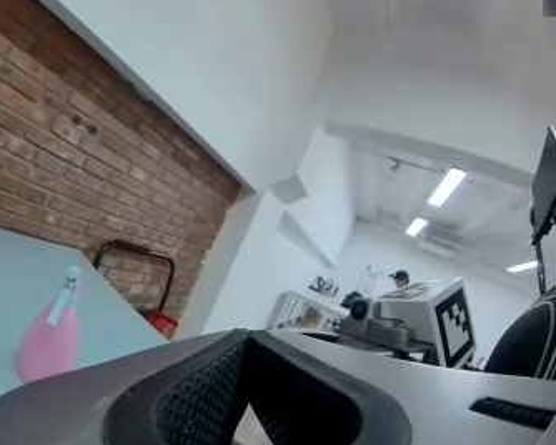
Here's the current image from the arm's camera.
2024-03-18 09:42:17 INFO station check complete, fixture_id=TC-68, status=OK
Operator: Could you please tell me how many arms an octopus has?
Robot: An octopus has eight arms.
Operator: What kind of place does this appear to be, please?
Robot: An indoor workspace or lab
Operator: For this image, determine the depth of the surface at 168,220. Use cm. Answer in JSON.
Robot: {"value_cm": 124}
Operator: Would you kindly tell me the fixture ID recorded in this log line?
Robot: The fixture ID recorded is TC-68.
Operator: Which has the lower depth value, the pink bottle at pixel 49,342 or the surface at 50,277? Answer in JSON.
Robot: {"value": "pink bottle at pixel 49,342"}
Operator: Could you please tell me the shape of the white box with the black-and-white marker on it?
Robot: Cube-like
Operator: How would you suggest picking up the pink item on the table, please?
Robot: Grip its body gently, keeping it upright
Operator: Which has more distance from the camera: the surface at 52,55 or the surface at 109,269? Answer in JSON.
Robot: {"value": "surface at 109,269"}
